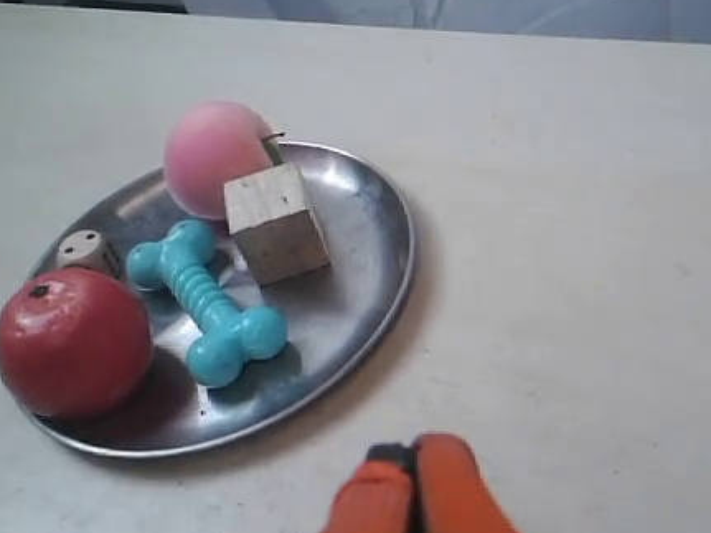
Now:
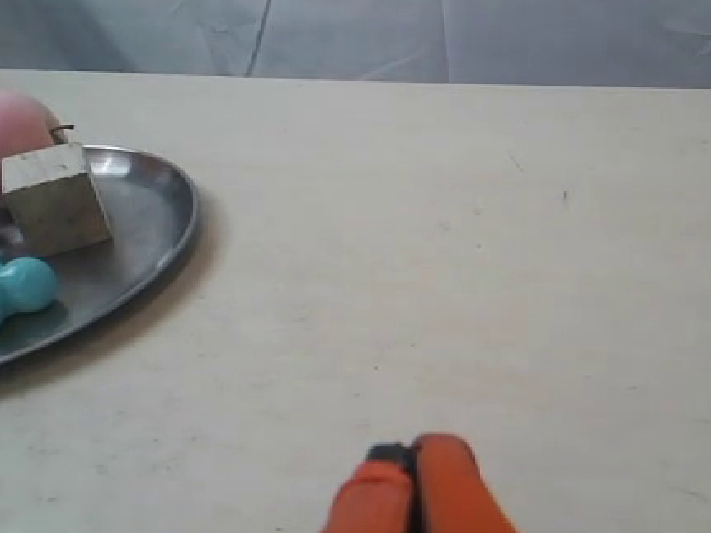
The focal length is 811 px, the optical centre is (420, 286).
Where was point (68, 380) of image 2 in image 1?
[307, 449]
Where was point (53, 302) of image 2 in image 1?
[284, 346]
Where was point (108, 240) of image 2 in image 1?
[326, 266]
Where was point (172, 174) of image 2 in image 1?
[383, 185]
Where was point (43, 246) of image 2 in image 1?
[267, 275]
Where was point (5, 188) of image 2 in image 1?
[232, 226]
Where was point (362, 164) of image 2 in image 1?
[582, 167]
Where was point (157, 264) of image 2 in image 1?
[383, 316]
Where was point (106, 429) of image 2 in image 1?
hidden
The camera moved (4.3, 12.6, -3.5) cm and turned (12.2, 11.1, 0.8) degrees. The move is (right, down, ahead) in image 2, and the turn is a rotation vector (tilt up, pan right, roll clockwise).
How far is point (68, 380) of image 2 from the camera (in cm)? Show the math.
In image 1: (307, 449)
Lens distortion: small
Corrected for the turn = (307, 449) rotated by (-12.2, -11.1, -0.8) degrees = (129, 657)
Parallax in y = 657 − 380 = 277 px
Pixels from centre = 657 − 286 = 371 px
Depth = (focal length × move down − pixels from centre × move ahead) ÷ parallax = (811 × 12.6 − 371 × (-3.5)) ÷ 277 = (10218.6 − (-1298.5)) ÷ 277 = 11517.1 ÷ 277 = 41.6 cm
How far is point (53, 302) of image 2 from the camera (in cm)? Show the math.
In image 1: (284, 346)
Lens distortion: small
Corrected for the turn = (284, 346) rotated by (-12.2, -11.1, -0.8) degrees = (107, 537)
Parallax in y = 537 − 302 = 235 px
Pixels from centre = 537 − 286 = 251 px
Depth = (focal length × move down − pixels from centre × move ahead) ÷ parallax = (811 × 12.6 − 251 × (-3.5)) ÷ 235 = (10218.6 − (-878.5)) ÷ 235 = 11097.1 ÷ 235 = 47.2 cm
